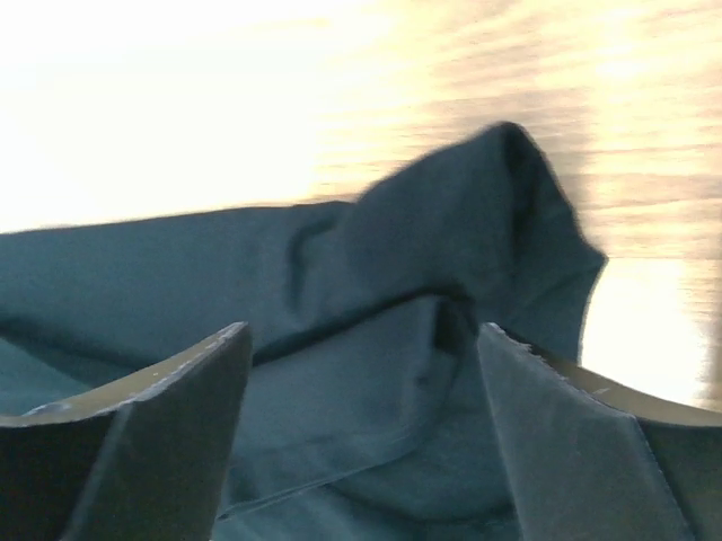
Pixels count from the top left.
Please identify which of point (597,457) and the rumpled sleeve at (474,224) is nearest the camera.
point (597,457)
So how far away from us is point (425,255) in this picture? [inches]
8.7 inches
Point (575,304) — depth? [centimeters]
21.4 centimeters
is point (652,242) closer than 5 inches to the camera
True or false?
false
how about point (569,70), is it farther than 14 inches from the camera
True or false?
false
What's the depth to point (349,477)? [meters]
0.252 meters
